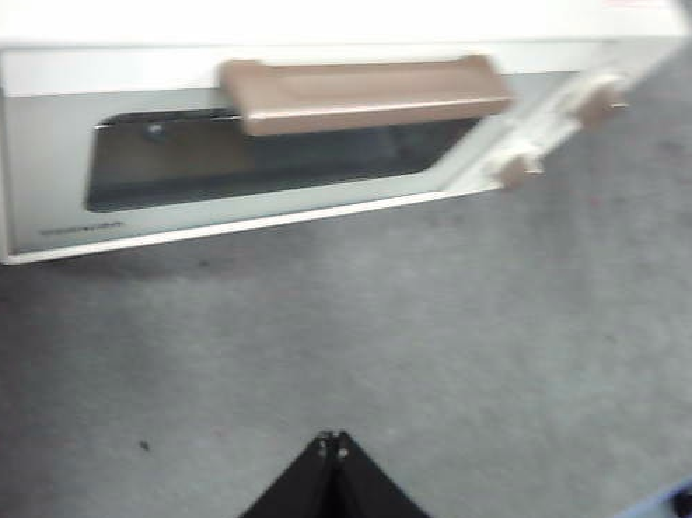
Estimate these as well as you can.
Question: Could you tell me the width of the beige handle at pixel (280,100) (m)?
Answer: Roughly 0.026 meters.

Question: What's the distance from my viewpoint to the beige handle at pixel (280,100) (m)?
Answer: Estimated at 0.231 meters.

